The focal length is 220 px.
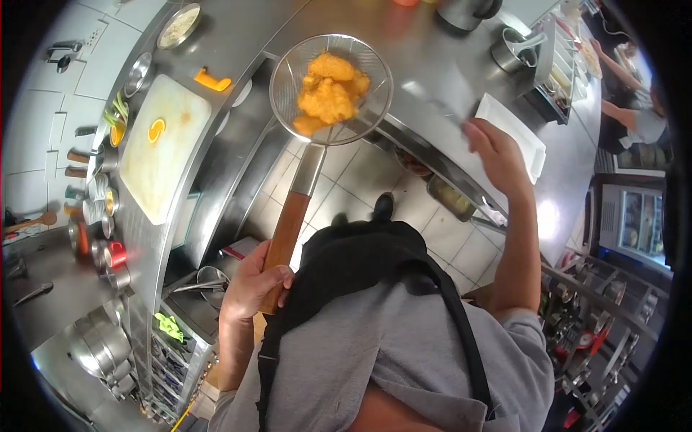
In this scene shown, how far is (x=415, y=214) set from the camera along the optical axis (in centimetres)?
128.3

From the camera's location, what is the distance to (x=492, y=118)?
0.389 m

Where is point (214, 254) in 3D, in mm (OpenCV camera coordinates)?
(-652, 203, 995)

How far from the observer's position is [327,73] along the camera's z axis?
1.120 ft

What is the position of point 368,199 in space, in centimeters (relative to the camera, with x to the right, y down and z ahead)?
(15.5, -8.8, 129.3)

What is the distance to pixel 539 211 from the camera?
1.586ft

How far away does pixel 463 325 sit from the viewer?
0.184 m

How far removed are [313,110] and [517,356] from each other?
0.472 meters

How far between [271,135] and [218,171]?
15.99 inches

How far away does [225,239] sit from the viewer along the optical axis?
112.1 cm

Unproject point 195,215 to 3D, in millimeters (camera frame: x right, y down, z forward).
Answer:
(-684, 1, 881)

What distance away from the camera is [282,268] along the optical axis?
30.4 centimetres

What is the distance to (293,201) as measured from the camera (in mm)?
345

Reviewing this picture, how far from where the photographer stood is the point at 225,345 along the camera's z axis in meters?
0.273

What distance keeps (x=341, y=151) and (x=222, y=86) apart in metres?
0.883
